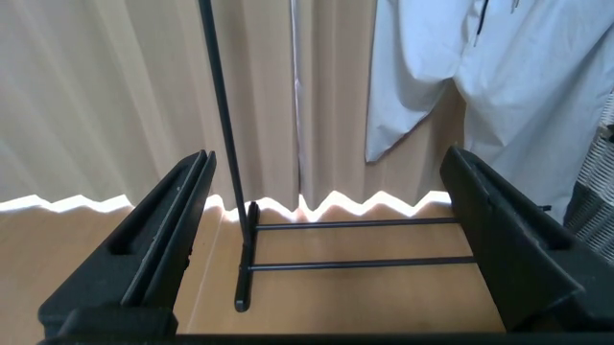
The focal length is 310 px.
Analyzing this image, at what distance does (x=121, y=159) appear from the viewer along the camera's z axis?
1.043 metres

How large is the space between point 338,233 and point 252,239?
0.925 feet

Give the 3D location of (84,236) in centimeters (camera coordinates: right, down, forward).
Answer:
(-77.1, 23.4, 109.3)

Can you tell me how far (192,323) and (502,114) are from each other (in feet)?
2.916

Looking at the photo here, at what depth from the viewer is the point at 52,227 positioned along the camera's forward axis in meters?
1.130

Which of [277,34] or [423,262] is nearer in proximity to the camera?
[277,34]

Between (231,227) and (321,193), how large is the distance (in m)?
0.334

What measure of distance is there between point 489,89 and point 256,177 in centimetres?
75.3

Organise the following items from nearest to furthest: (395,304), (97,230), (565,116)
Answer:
(565,116) → (395,304) → (97,230)

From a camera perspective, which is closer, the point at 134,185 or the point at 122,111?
the point at 122,111

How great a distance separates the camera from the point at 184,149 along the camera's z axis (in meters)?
1.004

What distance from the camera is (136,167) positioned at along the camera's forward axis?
107.9 cm

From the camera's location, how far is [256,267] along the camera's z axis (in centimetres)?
94.6

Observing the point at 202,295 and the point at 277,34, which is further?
the point at 202,295

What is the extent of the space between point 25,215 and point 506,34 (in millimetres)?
1598

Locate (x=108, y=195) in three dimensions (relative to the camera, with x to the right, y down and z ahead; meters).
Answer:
(-0.723, 0.098, 1.154)

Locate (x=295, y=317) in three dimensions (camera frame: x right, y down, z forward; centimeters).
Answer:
(-2.5, 39.9, 84.5)

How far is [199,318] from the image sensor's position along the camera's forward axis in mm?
851

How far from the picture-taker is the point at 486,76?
0.591 m

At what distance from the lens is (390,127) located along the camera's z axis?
0.876 m

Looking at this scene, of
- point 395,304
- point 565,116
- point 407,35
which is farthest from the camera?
point 395,304

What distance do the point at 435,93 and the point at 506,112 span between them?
0.172 meters

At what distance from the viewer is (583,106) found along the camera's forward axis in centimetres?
53.9
